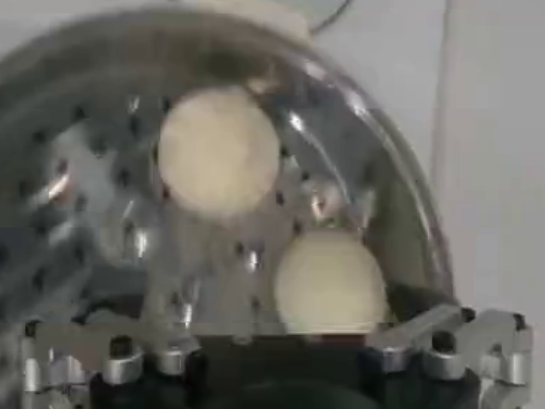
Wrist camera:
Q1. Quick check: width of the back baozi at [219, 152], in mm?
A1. 71 millimeters.

